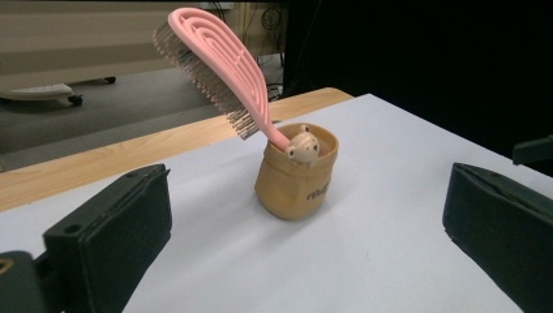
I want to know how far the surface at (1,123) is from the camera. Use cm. 139.1 cm
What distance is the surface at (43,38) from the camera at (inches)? 40.4 in
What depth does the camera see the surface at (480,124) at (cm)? 89.8 cm
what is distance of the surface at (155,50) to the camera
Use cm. 130.5 cm
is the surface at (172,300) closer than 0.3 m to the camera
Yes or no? Yes
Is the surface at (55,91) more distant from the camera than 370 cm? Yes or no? No
